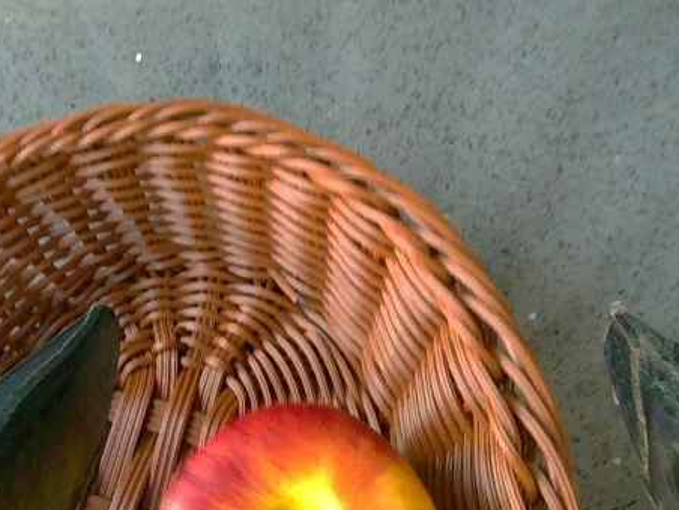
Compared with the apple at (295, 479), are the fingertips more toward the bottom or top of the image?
top
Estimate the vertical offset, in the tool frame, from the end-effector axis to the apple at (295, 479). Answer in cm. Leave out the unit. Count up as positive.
-5.2
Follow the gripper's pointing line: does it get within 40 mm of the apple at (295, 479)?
no
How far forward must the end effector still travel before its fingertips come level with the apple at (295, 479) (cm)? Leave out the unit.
0.8
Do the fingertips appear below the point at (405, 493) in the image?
no
